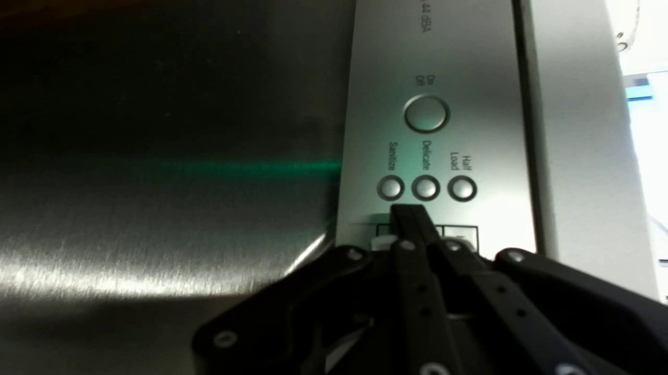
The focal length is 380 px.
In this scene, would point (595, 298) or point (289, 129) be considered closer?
point (595, 298)

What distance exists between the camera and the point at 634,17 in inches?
16.41

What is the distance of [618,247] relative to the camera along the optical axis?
168 millimetres

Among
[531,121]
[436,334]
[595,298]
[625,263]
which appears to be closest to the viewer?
[436,334]

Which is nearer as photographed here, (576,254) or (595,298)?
(595,298)

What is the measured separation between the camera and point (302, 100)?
0.757 feet

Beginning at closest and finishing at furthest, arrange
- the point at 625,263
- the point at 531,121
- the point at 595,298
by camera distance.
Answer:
the point at 595,298, the point at 625,263, the point at 531,121

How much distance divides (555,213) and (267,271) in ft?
0.470

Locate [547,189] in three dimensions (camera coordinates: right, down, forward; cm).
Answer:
(10.1, 0.0, 18.4)

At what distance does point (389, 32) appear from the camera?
0.731ft

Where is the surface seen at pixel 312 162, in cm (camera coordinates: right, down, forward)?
(-1.3, -1.5, 21.5)

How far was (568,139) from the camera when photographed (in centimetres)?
18.8

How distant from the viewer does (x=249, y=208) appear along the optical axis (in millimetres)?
215

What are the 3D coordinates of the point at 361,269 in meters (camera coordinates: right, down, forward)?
(0.008, 0.024, 0.116)

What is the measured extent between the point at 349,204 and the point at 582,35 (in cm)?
15.2

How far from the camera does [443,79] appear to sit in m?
0.205

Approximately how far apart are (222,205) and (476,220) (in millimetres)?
137

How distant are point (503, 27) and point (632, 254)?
132mm

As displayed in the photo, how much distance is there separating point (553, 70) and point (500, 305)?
6.35 inches

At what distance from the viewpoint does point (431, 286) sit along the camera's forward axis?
9.7 centimetres

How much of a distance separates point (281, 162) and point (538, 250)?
0.140m

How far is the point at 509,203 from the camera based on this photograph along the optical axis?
6.99 inches

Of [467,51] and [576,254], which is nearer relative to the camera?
[576,254]
